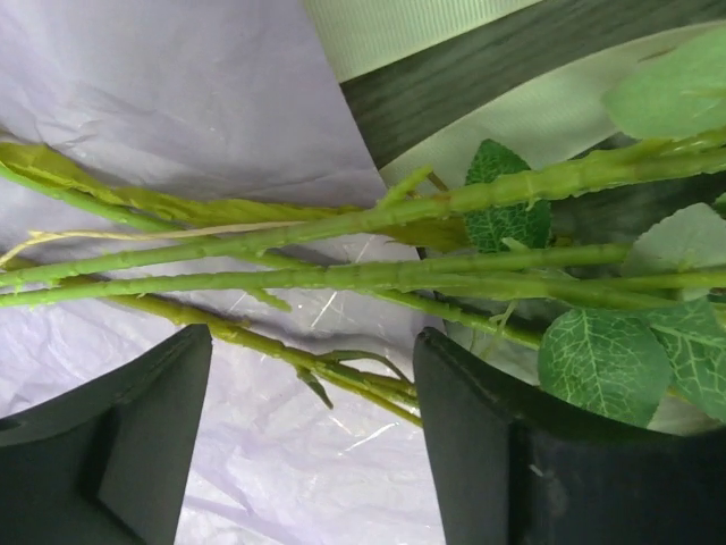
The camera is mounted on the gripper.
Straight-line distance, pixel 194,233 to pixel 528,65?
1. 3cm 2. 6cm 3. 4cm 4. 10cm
4. 10cm
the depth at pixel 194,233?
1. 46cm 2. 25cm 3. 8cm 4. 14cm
4. 14cm
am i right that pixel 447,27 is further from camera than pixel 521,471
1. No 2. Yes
2. Yes
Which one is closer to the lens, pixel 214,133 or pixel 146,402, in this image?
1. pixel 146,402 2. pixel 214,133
1. pixel 146,402
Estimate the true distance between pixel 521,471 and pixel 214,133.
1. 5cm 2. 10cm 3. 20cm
2. 10cm
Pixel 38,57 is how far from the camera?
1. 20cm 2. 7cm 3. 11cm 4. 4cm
3. 11cm
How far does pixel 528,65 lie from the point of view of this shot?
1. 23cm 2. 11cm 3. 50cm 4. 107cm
2. 11cm
